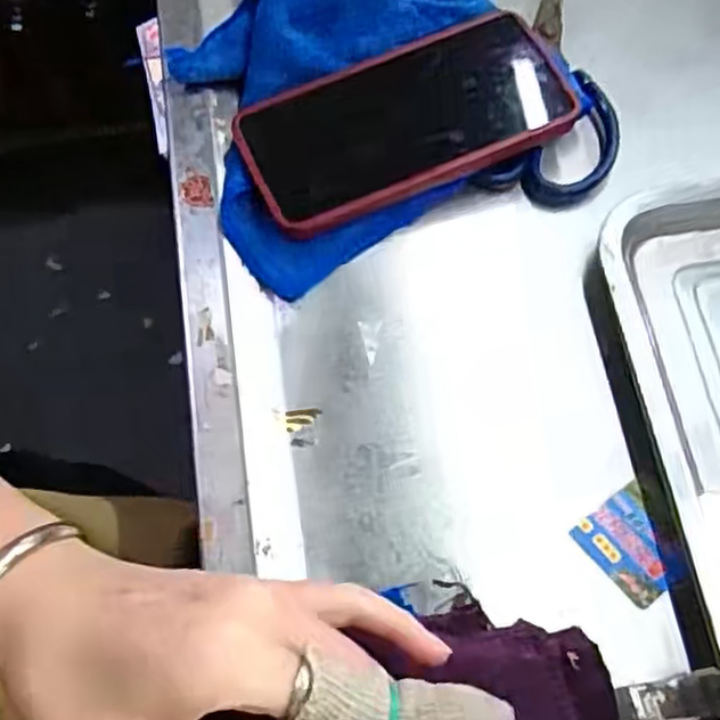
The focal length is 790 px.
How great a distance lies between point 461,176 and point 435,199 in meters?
0.018

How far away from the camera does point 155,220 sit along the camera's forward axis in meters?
1.222

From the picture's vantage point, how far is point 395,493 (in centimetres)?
35.7

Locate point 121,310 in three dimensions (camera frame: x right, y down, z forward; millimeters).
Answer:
(-370, -75, 1224)

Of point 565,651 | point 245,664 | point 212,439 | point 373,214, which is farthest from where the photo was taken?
point 373,214

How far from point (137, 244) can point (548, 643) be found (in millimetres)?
1015

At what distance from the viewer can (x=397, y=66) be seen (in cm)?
43.4

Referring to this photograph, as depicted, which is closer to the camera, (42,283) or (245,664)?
(245,664)

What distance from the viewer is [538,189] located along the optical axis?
42.8 centimetres

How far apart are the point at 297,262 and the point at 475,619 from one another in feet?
0.623

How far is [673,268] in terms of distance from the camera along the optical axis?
412 millimetres

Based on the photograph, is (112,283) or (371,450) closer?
(371,450)

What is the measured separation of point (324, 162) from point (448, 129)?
0.067 metres

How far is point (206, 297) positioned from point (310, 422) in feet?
0.268

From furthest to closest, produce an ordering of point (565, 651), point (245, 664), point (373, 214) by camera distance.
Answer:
point (373, 214) > point (565, 651) > point (245, 664)

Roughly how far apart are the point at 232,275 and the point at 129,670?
21.7 cm

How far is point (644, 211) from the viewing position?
1.364 ft

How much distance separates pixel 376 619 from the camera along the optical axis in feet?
0.927

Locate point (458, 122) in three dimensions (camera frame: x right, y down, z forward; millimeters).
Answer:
(50, -122, 425)

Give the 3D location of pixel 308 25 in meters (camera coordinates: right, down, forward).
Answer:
(-0.029, -0.180, 0.446)

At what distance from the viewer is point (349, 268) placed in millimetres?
407

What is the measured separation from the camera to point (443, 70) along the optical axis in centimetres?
43.5

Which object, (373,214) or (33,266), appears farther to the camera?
(33,266)
